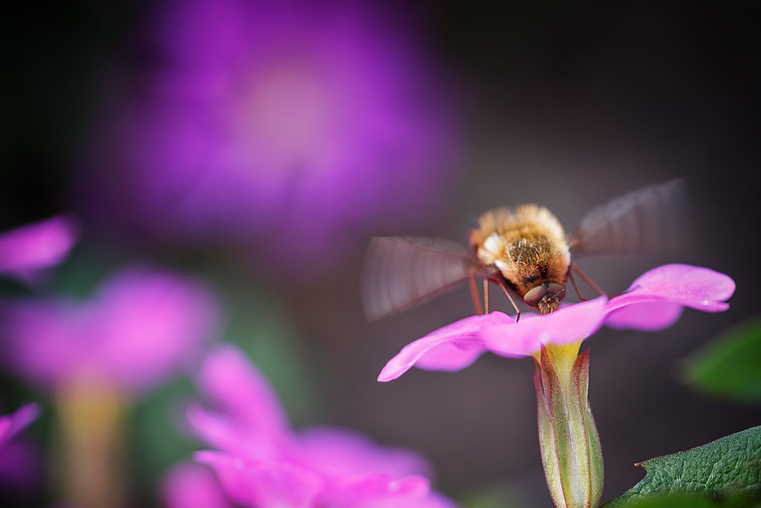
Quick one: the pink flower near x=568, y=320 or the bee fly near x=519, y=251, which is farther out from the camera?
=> the bee fly
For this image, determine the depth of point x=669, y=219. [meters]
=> 0.096 m
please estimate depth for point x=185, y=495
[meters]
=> 0.131 m
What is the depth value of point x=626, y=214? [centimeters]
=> 9.8 cm
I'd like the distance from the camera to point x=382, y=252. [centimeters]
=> 9.6 cm
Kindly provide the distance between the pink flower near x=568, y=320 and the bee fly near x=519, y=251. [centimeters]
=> 2.4 cm
